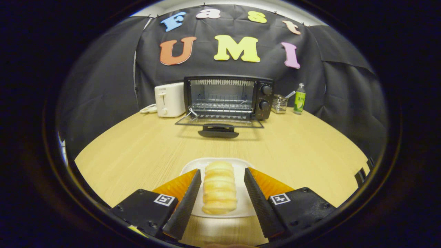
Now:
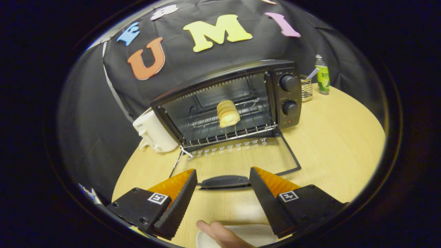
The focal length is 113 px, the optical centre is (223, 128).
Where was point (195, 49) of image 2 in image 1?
[215, 57]
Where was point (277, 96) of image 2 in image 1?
[258, 96]
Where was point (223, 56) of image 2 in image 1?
[232, 69]
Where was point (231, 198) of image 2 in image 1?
[216, 142]
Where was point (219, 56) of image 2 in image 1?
[229, 68]
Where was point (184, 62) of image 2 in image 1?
[203, 64]
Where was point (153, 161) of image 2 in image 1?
[153, 122]
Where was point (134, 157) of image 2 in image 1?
[132, 119]
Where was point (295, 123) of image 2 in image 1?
[266, 117]
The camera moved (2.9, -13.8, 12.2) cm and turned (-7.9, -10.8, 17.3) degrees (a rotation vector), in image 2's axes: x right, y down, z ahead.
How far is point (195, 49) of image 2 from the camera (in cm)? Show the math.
Match in image 1: (215, 57)
Lens distortion: too large to triangulate
Depth by eye ~ 42.5 cm
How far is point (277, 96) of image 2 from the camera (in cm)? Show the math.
Match in image 1: (258, 96)
Lens distortion: too large to triangulate
Depth by eye ~ 17.5 cm
